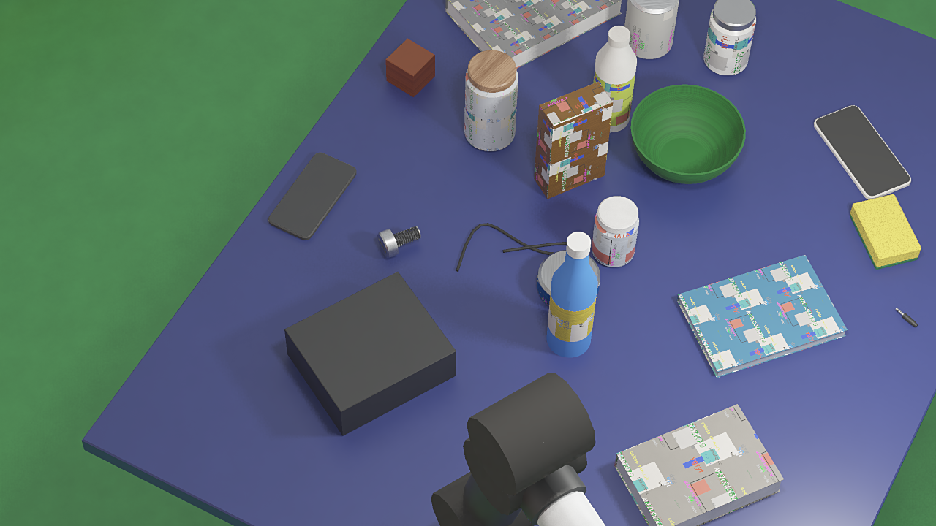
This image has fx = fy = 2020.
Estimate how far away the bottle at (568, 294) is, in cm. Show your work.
Physical span ≈ 5.8 cm
Endpoints: (551, 292), (595, 297)
Apparent span = sqrt((595 - 551)^2 + (297 - 292)^2) = 44 px
Distance = focal length * physical span / apparent span = 2020 * 5.8 / 44 = 266.3 cm
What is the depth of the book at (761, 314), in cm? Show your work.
Physical span ≈ 19.6 cm
Endpoints: (695, 336), (826, 294)
Apparent span = sqrt((826 - 695)^2 + (336 - 294)^2) = 138 px
Distance = focal length * physical span / apparent span = 2020 * 19.6 / 138 = 286.9 cm
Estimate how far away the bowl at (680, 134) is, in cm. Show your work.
Physical span ≈ 16.0 cm
Endpoints: (632, 134), (745, 134)
Apparent span = 745 - 632 = 113 px
Distance = focal length * physical span / apparent span = 2020 * 16.0 / 113 = 286.0 cm
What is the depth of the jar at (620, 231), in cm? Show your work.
Physical span ≈ 5.7 cm
Endpoints: (594, 228), (636, 234)
Apparent span = sqrt((636 - 594)^2 + (234 - 228)^2) = 42 px
Distance = focal length * physical span / apparent span = 2020 * 5.7 / 42 = 274.1 cm
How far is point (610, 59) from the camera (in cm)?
280.6
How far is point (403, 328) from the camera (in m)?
2.655
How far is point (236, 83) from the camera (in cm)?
391.3
